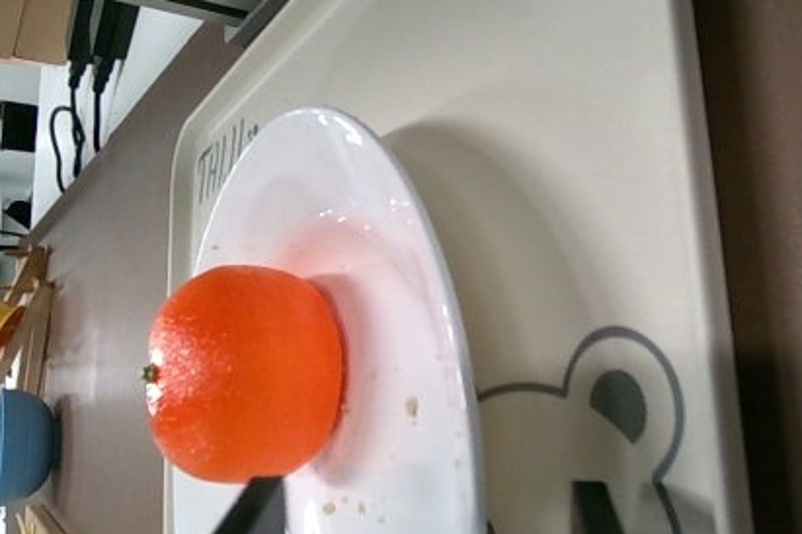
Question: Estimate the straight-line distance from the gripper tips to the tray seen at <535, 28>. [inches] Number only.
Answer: 4.9

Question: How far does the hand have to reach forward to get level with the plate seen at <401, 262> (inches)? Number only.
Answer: 2.9

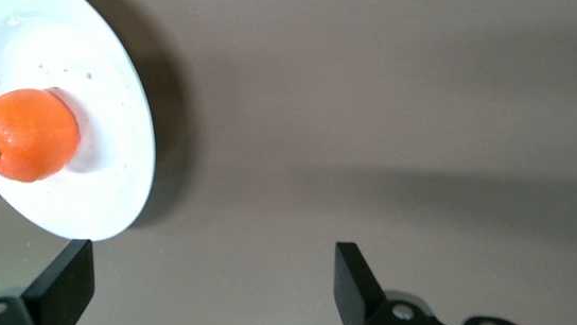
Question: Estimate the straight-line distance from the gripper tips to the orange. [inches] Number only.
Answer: 8.5

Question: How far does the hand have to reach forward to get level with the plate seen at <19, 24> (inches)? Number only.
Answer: 7.3

